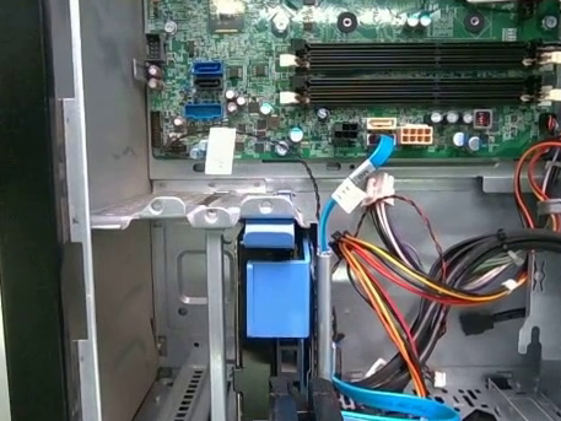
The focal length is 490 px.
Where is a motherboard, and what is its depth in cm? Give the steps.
Position in the image: (314, 32)
Endpoints: (146, 35), (559, 35)
Apparent span = 559 - 146 = 413 px
Actual span ≈ 24.4 cm
Depth = focal length · actual span / apparent span = 490 · 24.4 / 413 = 28.9 cm
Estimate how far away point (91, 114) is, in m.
0.221
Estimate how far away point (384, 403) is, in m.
0.213
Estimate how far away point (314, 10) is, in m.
0.287
